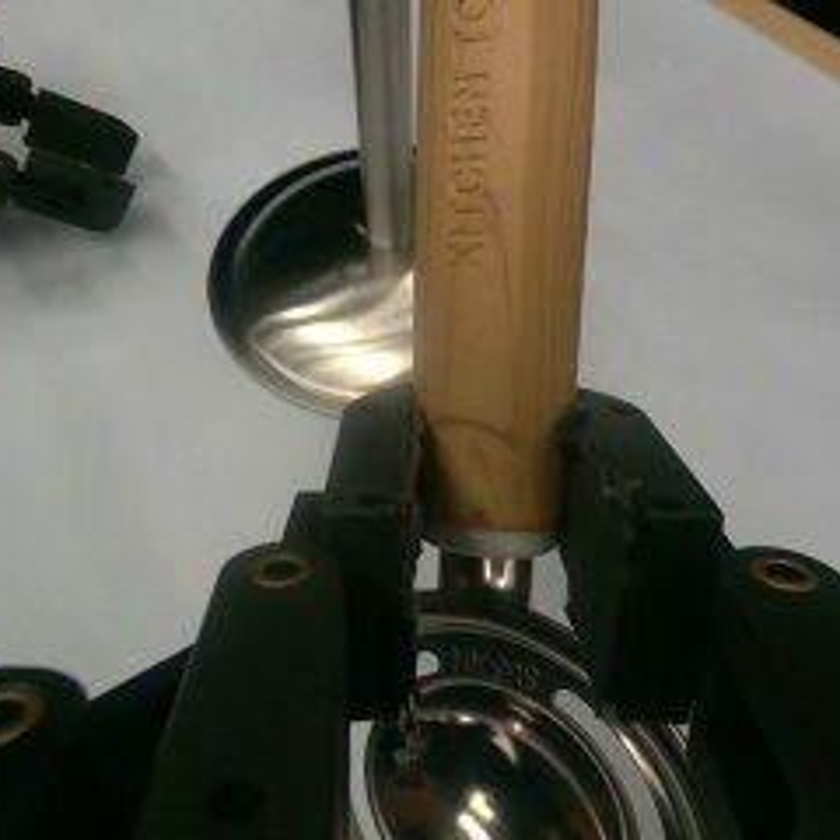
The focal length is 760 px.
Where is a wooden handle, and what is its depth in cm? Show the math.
Position in the image: (509, 47)
Endpoints: (417, 274), (578, 279)
Span in pixels = sqrt((578 - 417)**2 + (279 - 274)**2) = 161 px
Actual span ~ 2.0 cm
Depth = focal length * actual span / span in pixels = 760 * 2.0 / 161 = 9.4 cm
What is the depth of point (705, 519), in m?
0.07
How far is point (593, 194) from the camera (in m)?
0.33
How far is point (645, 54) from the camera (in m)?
0.39
